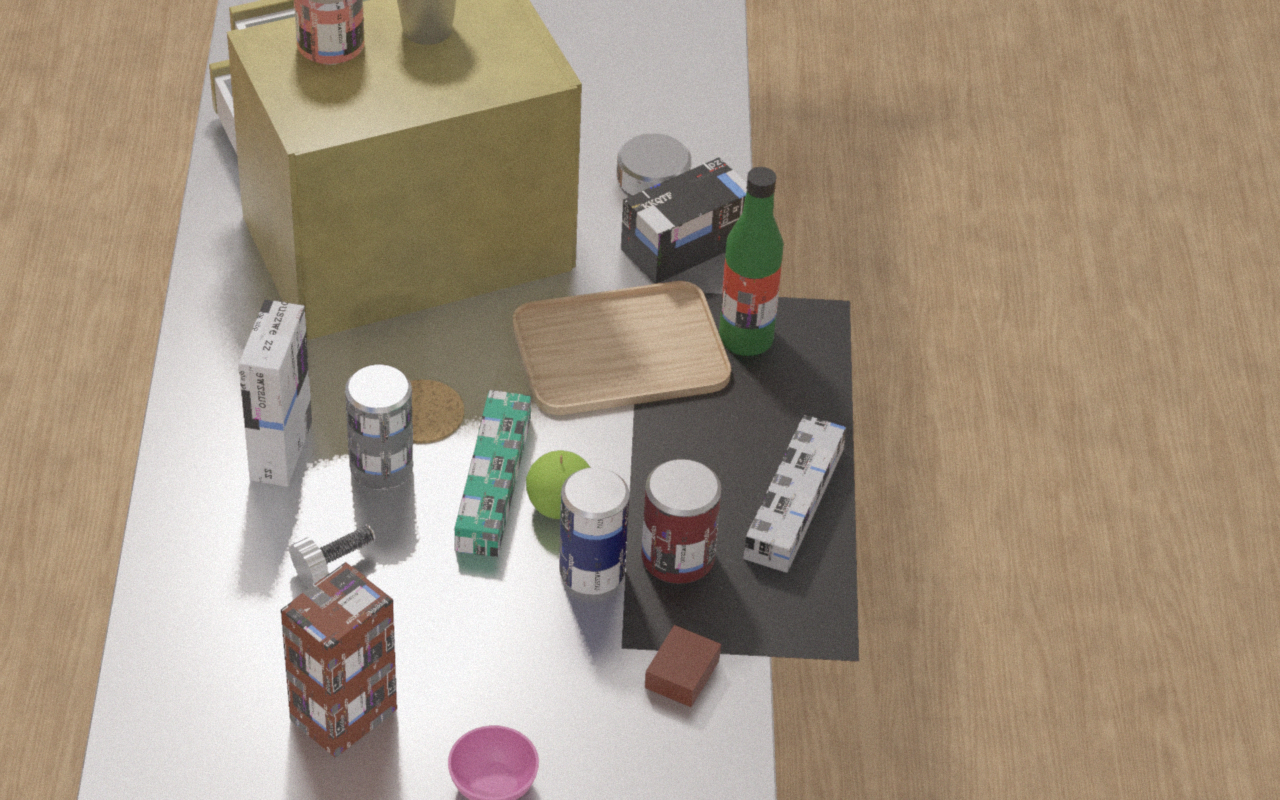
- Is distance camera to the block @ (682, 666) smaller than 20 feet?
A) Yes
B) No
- A
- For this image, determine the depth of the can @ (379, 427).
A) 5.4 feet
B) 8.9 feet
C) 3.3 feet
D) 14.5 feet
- B
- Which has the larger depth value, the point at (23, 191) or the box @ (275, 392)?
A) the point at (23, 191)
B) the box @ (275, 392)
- A
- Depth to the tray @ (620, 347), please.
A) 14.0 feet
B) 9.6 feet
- B
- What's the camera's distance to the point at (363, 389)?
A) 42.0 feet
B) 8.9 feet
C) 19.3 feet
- B
